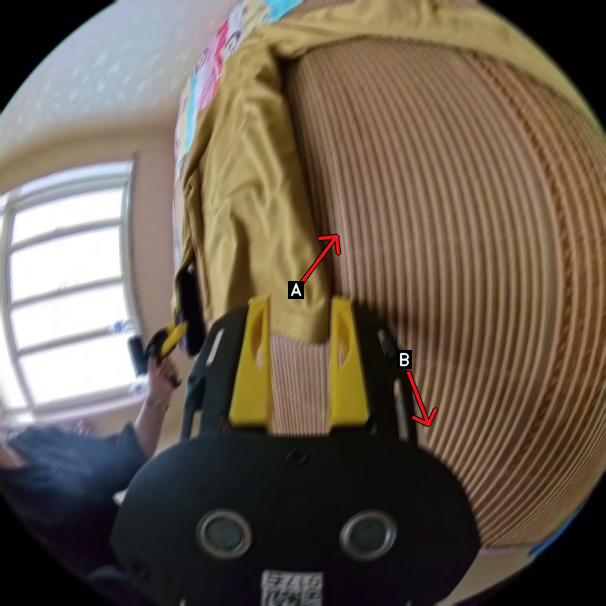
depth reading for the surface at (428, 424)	3.8 inches.
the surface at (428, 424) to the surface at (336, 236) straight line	5.4 inches.
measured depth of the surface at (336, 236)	5.0 inches.
